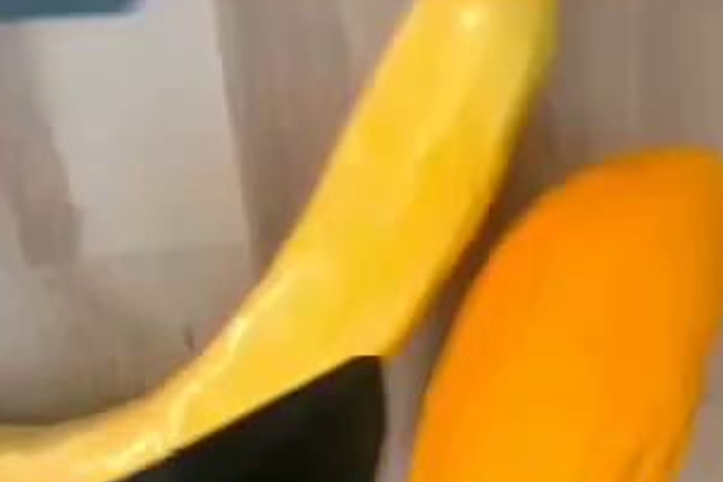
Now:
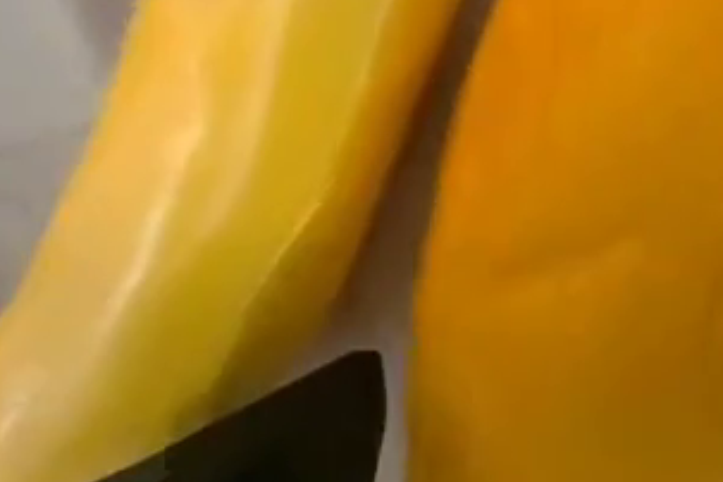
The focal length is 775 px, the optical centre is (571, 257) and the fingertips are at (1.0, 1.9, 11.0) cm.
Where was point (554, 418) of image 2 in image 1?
[499, 478]
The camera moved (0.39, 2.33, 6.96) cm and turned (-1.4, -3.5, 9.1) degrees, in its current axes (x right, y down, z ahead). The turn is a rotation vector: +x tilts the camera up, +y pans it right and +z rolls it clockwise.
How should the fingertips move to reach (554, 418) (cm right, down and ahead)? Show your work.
In image 1: (499, 478)
Lens distortion: small
Corrected for the turn = (499, 478) rotated by (1.4, 3.5, -9.1) degrees = (581, 462)
Shift in y = 462 - 418 = 44 px
Pixels from centre = 462 - 257 = 205 px
Depth = (focal length · move down - pixels from centre · move ahead) / shift = (775 · 2.33 - 205 · 6.96) / 44 = (1805.75 - 1426.8) / 44 = 378.95 / 44 = 8.6 cm
Right of the camera = (x - centre x) · depth / focal length = (554 - 571) · 8.6 / 775 = -0.2 cm
Down from the camera = (y - centre y) · depth / focal length = (418 - 257) · 8.6 / 775 = 1.8 cm
From the fingertips = (right, down, depth) - fingertips = (-0.2, 1.8, 8.6) - (1.0, 1.9, 11.0) = (-1.2, -0.1, -2.4) cm
Between the fingers? yes
